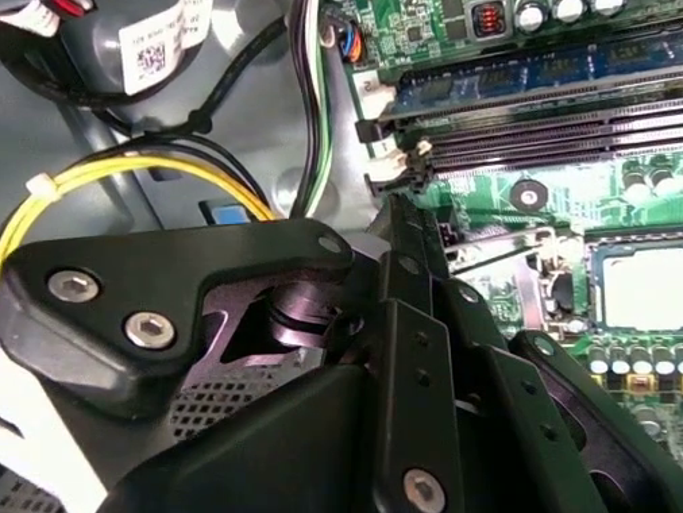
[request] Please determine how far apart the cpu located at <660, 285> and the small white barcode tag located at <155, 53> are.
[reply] As the crow flies, the cpu located at <660, 285> to the small white barcode tag located at <155, 53> is 0.161 m.
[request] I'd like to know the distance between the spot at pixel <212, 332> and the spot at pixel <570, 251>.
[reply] The distance from the spot at pixel <212, 332> to the spot at pixel <570, 251> is 0.128 m.
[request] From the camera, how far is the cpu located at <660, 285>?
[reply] Relative to the camera, the cpu located at <660, 285> sits at a depth of 0.168 m.
